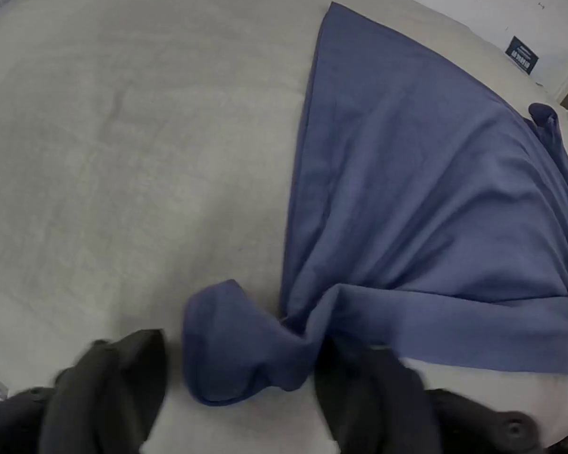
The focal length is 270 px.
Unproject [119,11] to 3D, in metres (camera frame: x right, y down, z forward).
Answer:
(-0.199, -0.280, 0.220)

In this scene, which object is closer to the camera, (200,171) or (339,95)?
(200,171)

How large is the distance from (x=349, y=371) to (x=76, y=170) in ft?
0.574

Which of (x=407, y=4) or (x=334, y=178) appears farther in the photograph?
(x=407, y=4)

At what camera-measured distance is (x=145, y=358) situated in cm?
8.2

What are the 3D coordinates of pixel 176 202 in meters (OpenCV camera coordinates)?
(-0.056, -0.013, 0.133)

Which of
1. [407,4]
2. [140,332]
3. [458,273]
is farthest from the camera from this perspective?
[407,4]

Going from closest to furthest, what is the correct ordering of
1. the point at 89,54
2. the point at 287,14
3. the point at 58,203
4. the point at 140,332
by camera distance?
the point at 140,332
the point at 58,203
the point at 89,54
the point at 287,14

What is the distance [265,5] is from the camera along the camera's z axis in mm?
272

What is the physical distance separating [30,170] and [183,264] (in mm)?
128

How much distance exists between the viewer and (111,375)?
5.9cm

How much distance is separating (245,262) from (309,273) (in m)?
0.031

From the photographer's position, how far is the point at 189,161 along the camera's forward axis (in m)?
0.145

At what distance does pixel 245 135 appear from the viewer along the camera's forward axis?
0.163 metres

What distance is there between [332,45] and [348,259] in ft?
0.790

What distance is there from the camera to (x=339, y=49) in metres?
0.246

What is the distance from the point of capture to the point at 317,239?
138 millimetres

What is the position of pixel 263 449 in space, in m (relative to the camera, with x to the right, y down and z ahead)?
(-0.005, 0.101, 0.094)

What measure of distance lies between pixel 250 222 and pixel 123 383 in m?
0.096

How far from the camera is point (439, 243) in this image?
0.151m

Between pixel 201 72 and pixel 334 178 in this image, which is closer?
pixel 334 178

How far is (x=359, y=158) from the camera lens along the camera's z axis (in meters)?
0.168

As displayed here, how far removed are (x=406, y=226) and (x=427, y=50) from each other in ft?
1.177
